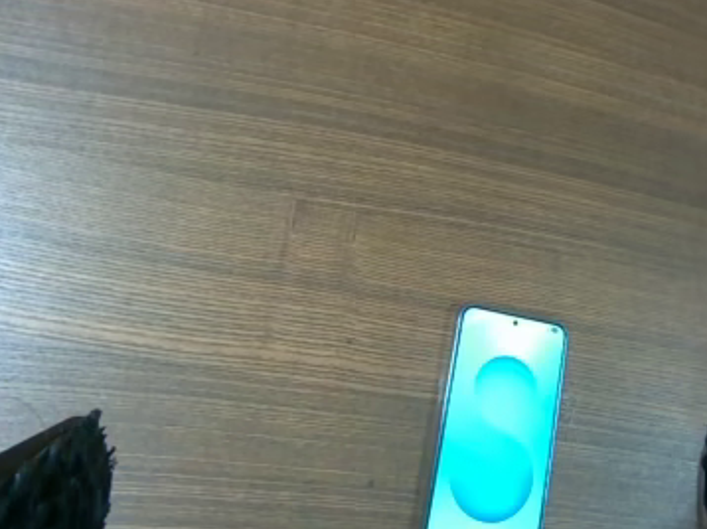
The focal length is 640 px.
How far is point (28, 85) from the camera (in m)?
0.351
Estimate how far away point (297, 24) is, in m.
0.398
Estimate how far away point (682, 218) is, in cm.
44.5
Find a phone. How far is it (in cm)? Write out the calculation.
Pixel: (494, 447)
Opposite edges: (441, 432), (552, 449)
Apparent size = sqrt((552 - 441)^2 + (449 - 432)^2) = 112 px
True size ≈ 6.8 cm
Depth = focal length * true size / apparent size = 640 * 6.8 / 112 = 38.9 cm
